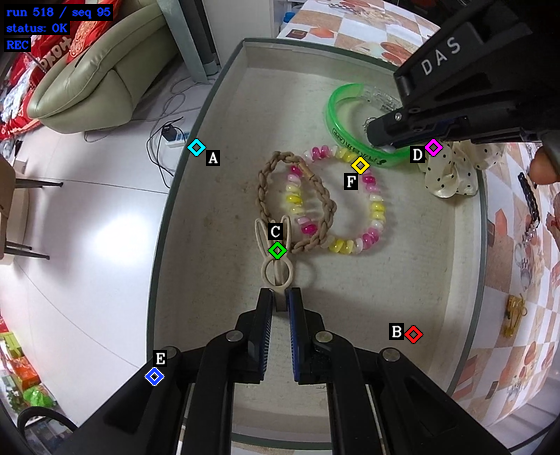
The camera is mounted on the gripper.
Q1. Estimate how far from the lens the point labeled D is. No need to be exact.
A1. ~10 centimetres

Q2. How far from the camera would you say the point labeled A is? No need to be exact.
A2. ~12 centimetres

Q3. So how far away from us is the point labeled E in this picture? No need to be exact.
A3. ~5 centimetres

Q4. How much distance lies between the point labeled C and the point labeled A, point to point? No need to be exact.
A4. ~8 centimetres

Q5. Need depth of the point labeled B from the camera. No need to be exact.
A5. ~13 centimetres

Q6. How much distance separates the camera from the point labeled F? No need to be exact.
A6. ~13 centimetres

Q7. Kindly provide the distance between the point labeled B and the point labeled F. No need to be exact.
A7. ~13 centimetres

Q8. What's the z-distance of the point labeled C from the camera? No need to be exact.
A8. ~13 centimetres

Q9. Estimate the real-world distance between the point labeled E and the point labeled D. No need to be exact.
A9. ~18 centimetres

